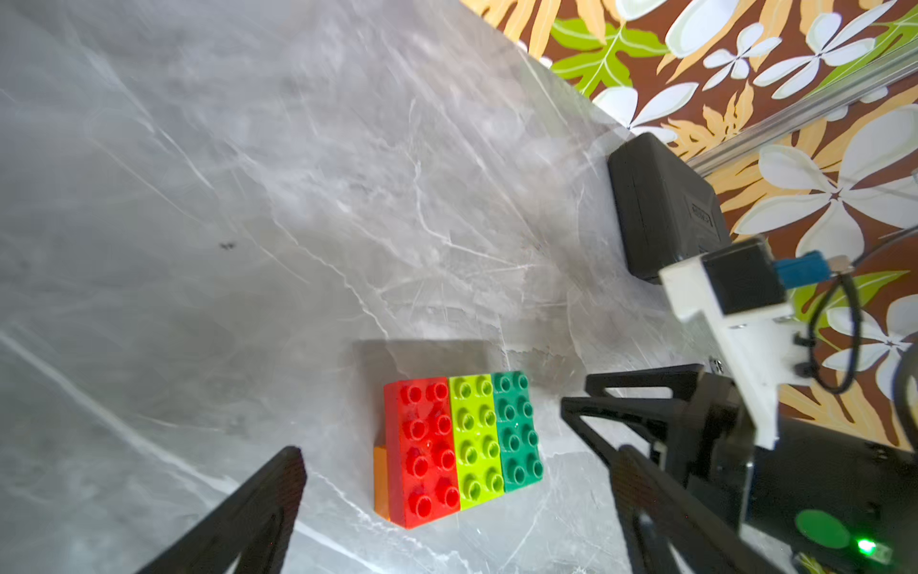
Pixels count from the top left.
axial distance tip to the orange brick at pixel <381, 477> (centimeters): 5
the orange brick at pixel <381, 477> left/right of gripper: left
